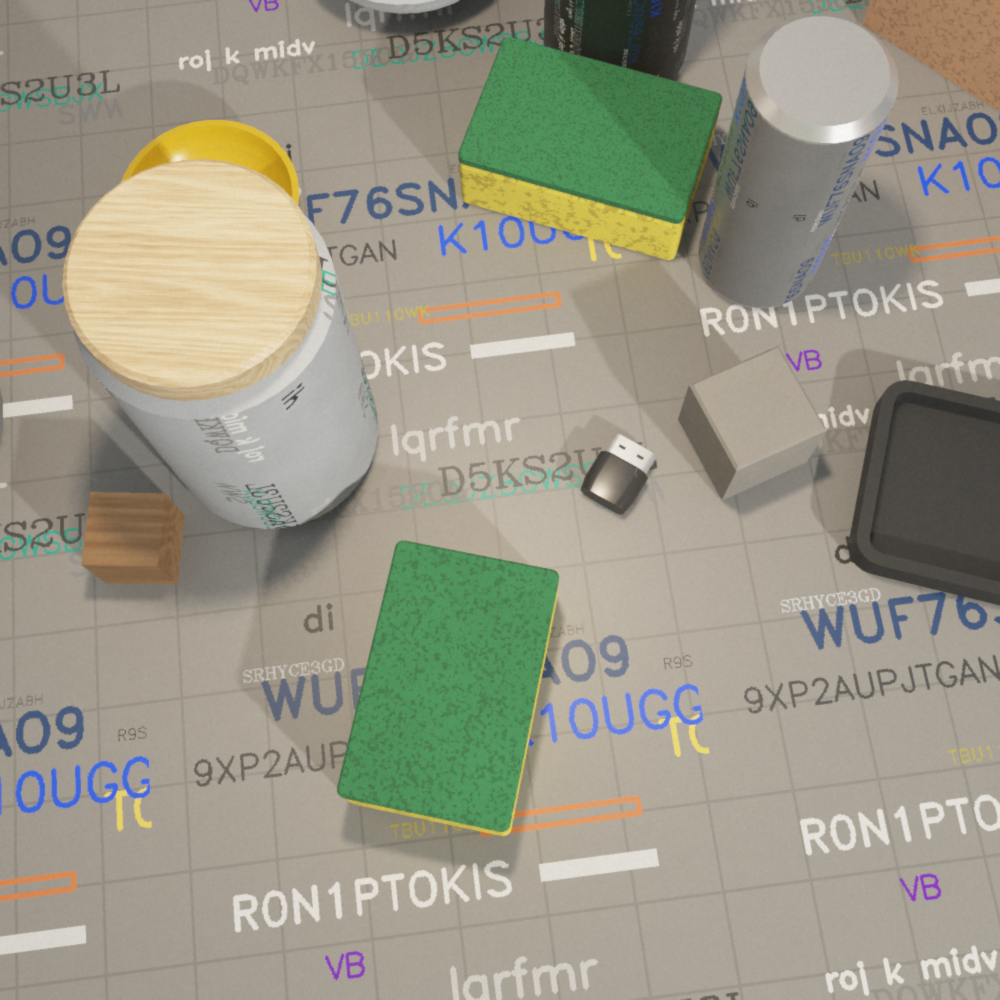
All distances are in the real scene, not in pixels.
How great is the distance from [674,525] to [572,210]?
145 mm

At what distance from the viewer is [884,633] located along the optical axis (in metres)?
0.507

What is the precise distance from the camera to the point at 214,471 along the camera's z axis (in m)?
0.451

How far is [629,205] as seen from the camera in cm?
52.7

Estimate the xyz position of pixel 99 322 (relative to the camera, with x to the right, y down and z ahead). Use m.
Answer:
(-0.125, -0.055, 0.390)

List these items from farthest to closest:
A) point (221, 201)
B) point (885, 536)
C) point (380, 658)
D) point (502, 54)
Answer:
point (502, 54), point (885, 536), point (380, 658), point (221, 201)

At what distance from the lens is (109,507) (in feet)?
1.635

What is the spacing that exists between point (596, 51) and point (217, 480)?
254mm

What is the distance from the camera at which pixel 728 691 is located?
501 millimetres

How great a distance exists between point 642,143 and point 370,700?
0.262 meters

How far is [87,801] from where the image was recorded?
1.618ft

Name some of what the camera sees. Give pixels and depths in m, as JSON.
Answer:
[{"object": "sponge", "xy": [587, 147], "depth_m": 0.535}, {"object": "jar", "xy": [224, 339], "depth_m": 0.387}]

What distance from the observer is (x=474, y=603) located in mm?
478

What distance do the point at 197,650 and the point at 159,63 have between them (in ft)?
0.942

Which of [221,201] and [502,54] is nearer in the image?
[221,201]

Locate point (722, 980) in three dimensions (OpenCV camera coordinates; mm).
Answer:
(84, 180, 469)

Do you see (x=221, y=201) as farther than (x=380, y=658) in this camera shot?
No

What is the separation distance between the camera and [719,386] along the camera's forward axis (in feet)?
1.634
